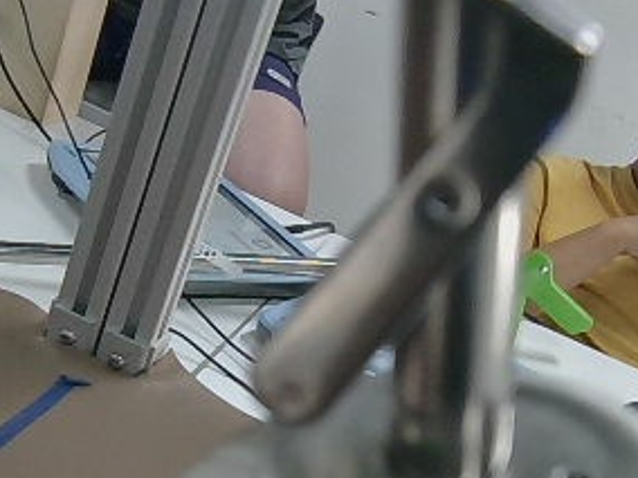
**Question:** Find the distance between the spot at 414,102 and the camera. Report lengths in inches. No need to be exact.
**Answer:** 5 in

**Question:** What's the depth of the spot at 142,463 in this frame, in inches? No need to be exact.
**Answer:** 21 in

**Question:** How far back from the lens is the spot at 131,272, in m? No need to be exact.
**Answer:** 0.59 m

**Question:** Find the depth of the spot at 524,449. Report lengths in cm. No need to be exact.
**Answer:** 15 cm

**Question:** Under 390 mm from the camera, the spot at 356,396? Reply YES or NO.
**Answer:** YES

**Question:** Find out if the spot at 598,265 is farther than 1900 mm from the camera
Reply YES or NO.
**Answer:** NO

